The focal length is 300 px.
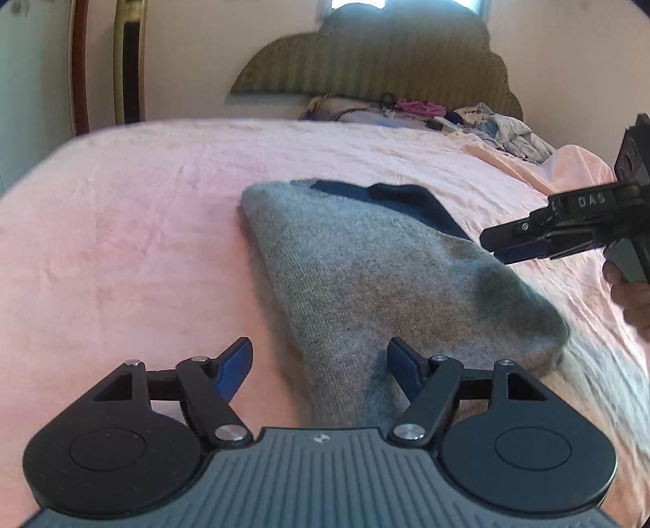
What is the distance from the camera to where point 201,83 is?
1086mm

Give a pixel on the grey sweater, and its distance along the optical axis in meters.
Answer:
[365, 284], 0.177 meters

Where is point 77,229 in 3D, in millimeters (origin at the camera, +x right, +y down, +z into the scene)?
(-247, -42, 235)

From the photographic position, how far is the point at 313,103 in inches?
48.15

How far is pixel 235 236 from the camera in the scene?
26.2 cm

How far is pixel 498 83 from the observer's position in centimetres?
147.2

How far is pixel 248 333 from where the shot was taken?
0.183m

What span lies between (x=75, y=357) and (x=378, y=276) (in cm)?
20.1

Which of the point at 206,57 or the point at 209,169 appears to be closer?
the point at 209,169

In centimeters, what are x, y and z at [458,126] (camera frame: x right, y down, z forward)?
(63.9, -66.3, 118.5)

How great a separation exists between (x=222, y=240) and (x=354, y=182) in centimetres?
21.3

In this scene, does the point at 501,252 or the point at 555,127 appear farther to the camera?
the point at 555,127

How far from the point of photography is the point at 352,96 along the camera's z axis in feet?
4.379

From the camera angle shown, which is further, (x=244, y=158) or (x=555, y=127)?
(x=555, y=127)

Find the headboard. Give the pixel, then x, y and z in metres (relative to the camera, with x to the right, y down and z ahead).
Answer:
[365,53], at (0.223, -1.058, 1.197)

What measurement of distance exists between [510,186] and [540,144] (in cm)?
102.9

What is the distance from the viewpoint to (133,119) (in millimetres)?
906

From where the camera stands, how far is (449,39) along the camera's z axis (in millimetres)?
1222

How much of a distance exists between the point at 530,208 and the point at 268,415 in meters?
0.538

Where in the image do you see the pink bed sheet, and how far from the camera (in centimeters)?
(121, 243), 23.0 centimeters
